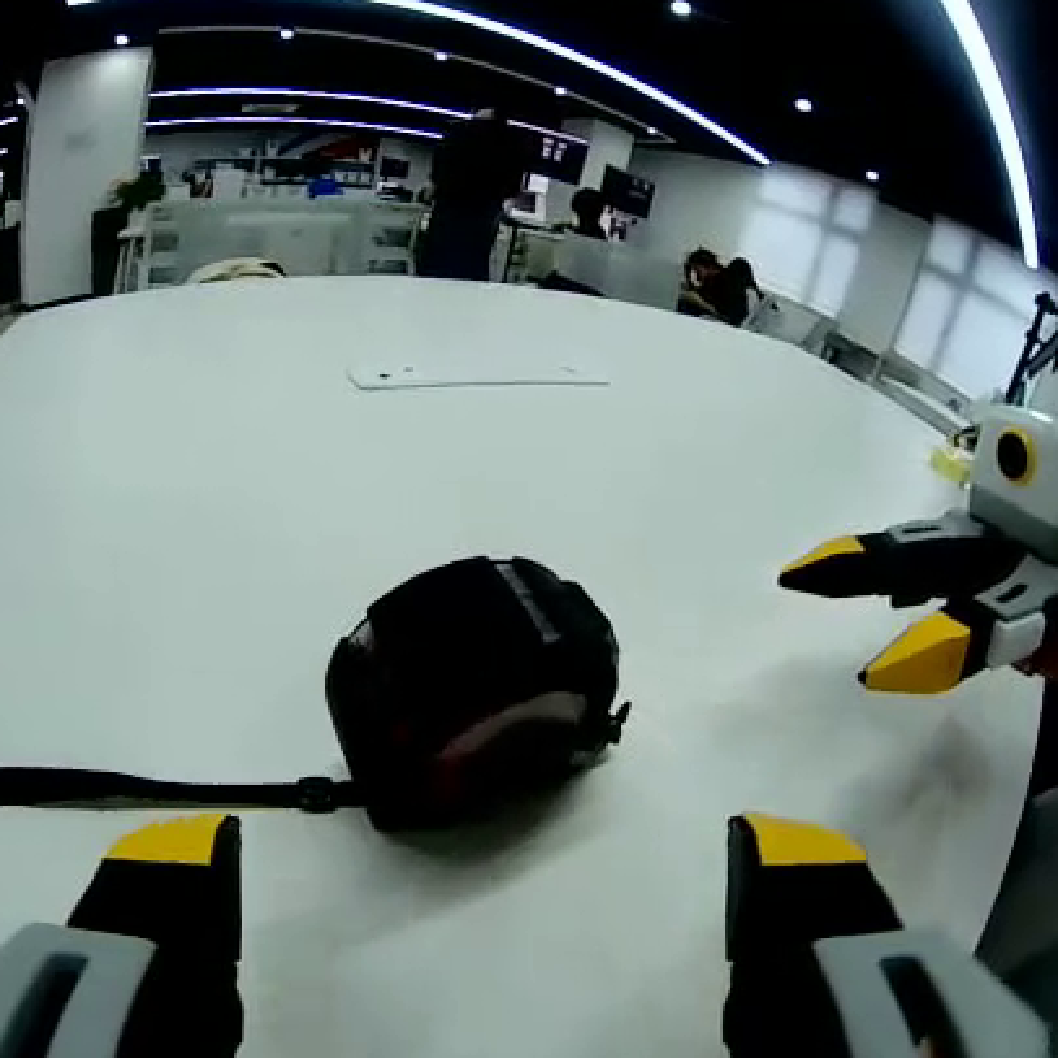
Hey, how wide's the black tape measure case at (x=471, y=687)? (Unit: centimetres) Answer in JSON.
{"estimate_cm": 8.3}

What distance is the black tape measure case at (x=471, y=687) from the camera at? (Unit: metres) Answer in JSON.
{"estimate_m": 0.130}

